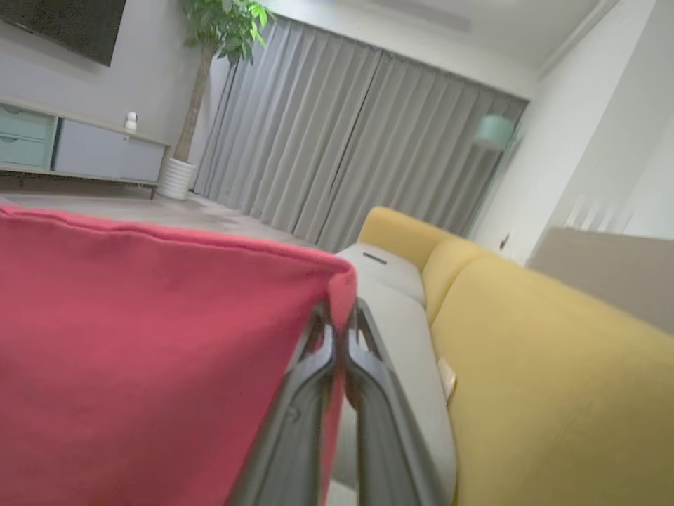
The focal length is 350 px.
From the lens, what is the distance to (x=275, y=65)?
3846 millimetres

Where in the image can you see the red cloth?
(98, 351)

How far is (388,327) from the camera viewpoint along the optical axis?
104.4 centimetres

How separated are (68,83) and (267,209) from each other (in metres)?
2.06

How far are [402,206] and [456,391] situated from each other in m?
3.03

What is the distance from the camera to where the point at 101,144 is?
7.631 feet

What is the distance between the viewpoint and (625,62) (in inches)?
61.16

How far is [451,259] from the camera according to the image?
71.92 inches

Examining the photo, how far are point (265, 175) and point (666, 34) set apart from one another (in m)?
3.36

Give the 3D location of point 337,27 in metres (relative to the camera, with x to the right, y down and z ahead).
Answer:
(0.004, -2.275, 3.639)

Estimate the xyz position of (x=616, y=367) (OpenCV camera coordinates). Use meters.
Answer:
(0.381, 0.156, 0.449)

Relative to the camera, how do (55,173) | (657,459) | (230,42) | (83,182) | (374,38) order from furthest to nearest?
(374,38) > (230,42) > (83,182) > (55,173) > (657,459)

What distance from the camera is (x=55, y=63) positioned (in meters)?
2.20

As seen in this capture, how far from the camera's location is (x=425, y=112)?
3.59m

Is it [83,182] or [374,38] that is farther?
[374,38]

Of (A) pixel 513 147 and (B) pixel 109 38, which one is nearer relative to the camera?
(B) pixel 109 38

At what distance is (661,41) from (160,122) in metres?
3.51

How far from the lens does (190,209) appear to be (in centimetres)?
331.0
